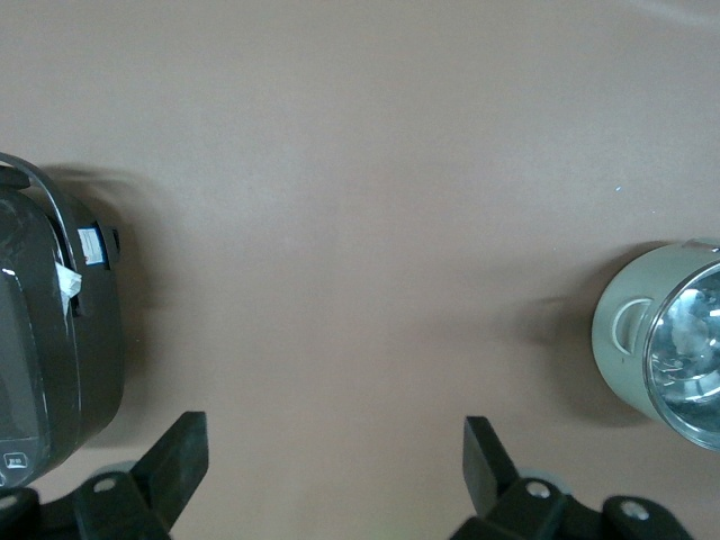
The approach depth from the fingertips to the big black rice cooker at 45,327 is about 29.4 cm.
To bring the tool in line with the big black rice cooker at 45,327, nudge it left.
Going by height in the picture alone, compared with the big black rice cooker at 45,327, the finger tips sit lower.
